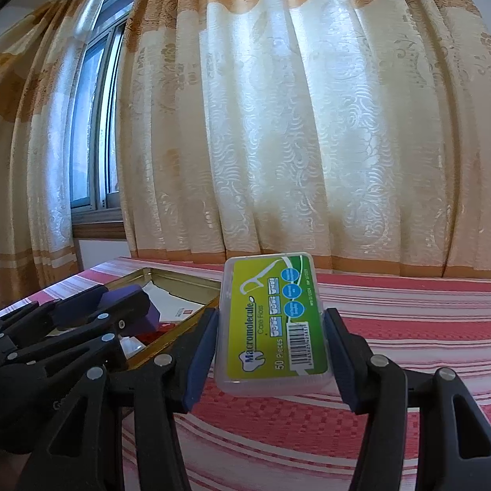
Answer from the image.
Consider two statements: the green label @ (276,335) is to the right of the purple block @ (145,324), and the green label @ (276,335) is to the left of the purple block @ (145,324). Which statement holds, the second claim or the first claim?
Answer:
The first claim.
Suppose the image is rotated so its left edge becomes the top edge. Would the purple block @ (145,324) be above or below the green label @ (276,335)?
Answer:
Above.
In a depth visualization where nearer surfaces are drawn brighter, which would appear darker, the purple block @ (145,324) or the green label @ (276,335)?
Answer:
The purple block.
